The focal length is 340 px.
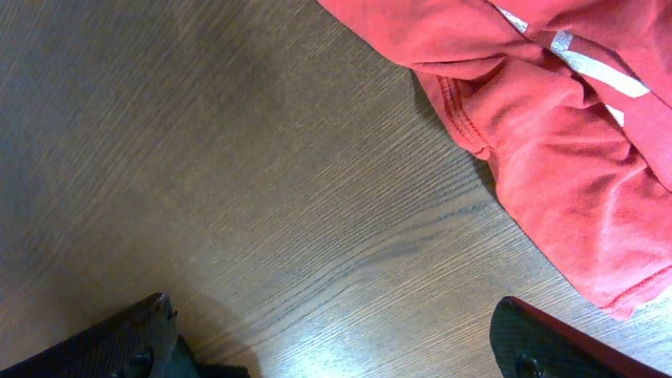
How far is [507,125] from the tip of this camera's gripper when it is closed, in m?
0.135

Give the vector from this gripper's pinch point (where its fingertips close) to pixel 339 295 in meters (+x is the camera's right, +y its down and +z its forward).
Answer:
(0.005, 0.047, 0.164)

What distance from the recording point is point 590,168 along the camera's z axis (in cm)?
18.6

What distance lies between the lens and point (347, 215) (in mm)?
232

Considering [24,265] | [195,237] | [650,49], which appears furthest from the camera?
[24,265]

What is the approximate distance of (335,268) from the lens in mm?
250

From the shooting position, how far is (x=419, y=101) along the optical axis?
19.6 cm

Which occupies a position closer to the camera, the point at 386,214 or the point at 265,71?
the point at 265,71

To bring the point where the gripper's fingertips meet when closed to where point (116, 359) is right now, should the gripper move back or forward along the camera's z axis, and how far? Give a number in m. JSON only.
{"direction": "back", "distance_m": 0.025}

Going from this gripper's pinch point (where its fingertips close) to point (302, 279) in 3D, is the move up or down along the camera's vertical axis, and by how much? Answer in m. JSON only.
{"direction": "down", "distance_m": 0.035}

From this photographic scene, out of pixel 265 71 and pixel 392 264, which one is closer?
pixel 265 71

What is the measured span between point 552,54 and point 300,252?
193 mm

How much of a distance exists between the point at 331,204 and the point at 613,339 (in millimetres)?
215

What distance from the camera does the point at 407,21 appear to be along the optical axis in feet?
0.557

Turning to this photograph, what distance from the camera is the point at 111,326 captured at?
7.1 cm

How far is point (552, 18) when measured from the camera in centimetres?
16.2

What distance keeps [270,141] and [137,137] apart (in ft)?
0.325

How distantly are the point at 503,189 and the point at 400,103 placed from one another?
78 millimetres

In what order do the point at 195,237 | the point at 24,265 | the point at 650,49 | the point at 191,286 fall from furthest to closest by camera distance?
1. the point at 24,265
2. the point at 191,286
3. the point at 195,237
4. the point at 650,49

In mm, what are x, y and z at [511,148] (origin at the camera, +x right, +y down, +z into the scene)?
(94, -21, 178)

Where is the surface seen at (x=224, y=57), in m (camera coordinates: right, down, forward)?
(-0.066, -0.079, 0.206)

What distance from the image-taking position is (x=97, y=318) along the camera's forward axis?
323 millimetres

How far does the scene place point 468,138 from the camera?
0.175m

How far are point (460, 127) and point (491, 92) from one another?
0.022 metres

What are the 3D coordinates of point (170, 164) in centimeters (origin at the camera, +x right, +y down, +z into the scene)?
(-11.6, -1.7, 24.2)

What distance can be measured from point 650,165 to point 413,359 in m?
0.203

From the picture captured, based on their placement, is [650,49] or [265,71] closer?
[650,49]
